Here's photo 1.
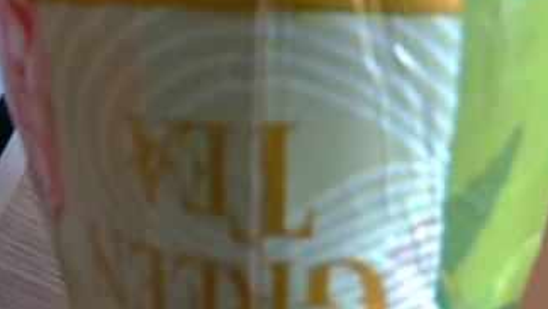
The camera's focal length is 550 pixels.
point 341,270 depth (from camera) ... 0.06 m.
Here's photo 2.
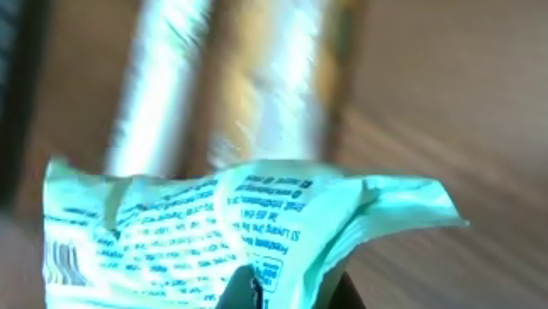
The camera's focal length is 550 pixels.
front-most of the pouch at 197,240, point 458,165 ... The pouch at 197,240.
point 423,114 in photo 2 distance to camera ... 0.29 m.
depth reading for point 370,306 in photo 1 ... 0.06 m.
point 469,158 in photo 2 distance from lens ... 0.27 m.
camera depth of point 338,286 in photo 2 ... 0.09 m.
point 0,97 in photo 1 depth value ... 0.14 m.
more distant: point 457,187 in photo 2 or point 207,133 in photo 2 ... Point 207,133 in photo 2.
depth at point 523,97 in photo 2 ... 0.26 m.
